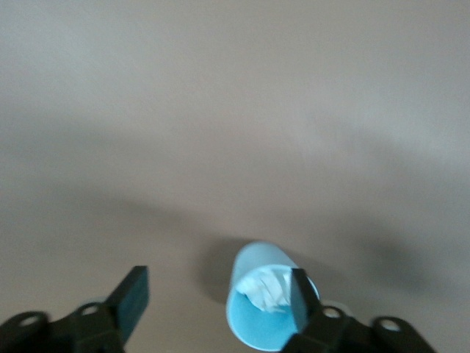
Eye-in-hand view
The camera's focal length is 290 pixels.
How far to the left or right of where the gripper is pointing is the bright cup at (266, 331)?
Just about 3.5 centimetres to the right.
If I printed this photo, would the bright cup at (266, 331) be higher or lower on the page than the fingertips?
In the photo, the bright cup at (266, 331) appears lower than the fingertips.
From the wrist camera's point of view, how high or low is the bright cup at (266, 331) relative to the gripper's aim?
Just 7.2 centimetres down.
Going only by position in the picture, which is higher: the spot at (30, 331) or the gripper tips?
In the picture, the gripper tips appear higher than the spot at (30, 331).
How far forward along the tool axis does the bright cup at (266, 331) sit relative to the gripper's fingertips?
6.9 centimetres more.
